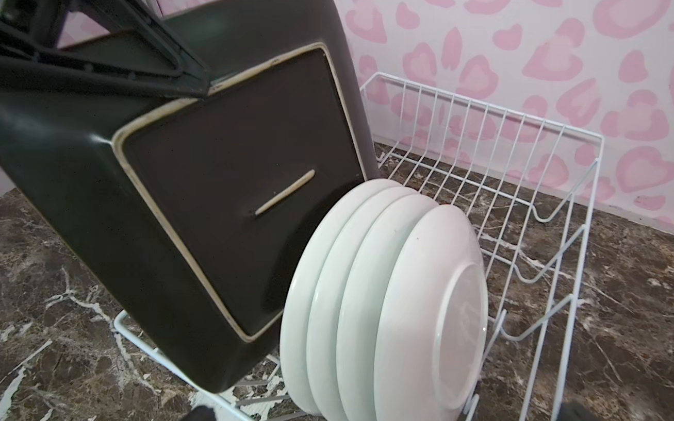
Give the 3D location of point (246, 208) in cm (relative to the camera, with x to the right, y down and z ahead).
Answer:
(-5.3, 0.0, 22.0)

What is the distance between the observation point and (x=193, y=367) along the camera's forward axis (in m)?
0.229

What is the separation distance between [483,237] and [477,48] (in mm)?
250

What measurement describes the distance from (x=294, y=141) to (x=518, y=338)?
1.035 ft

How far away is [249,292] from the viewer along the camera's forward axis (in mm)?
230

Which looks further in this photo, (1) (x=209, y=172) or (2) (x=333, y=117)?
(2) (x=333, y=117)

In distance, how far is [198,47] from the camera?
0.190 meters

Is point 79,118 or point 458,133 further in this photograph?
point 458,133

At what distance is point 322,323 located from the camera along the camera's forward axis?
0.232 meters

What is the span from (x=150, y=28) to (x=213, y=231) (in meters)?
0.096

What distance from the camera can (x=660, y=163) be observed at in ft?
1.399

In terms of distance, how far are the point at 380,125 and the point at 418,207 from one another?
0.398 meters

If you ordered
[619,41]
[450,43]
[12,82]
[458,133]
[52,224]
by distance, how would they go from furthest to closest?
[458,133] > [450,43] > [619,41] > [52,224] > [12,82]

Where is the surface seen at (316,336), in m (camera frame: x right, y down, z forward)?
(-0.012, 0.080, 0.233)

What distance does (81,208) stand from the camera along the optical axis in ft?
0.582

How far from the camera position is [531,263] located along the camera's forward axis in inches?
16.71

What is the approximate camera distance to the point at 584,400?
31.5 cm

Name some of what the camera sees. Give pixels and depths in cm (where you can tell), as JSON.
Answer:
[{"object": "white wire dish rack", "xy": [589, 141]}, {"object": "dark brown square plate", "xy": [213, 194], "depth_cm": 20.5}]
